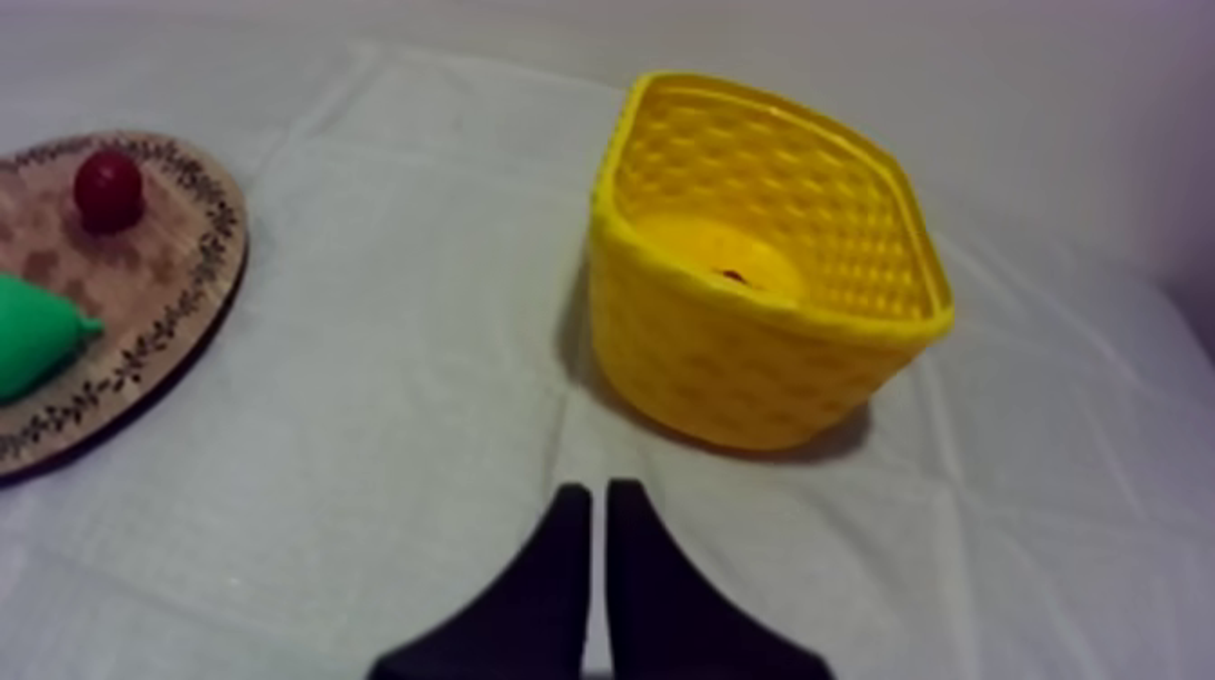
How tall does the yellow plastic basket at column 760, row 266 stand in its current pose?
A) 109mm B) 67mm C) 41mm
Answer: A)
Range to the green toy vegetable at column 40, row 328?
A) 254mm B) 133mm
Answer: A)
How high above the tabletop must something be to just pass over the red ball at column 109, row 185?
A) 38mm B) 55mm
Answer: A)
